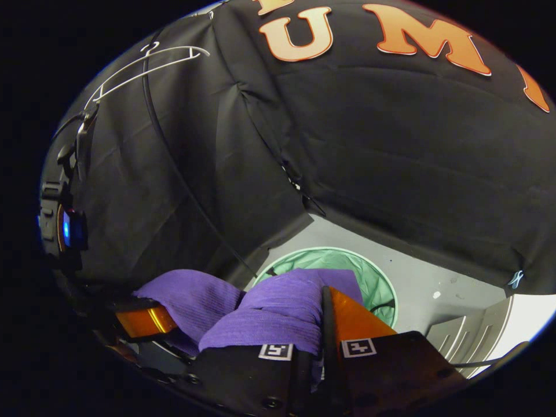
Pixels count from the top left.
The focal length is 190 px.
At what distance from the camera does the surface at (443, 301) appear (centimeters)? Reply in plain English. From the viewpoint of this photo, the surface at (443, 301) is 51 centimetres away.
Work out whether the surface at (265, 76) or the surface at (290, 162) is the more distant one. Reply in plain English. Comparing how far the surface at (265, 76) and the surface at (290, 162) are from the camera, the farther is the surface at (290, 162).
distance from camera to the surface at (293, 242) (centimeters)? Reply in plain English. The surface at (293, 242) appears at a camera distance of 110 centimetres.
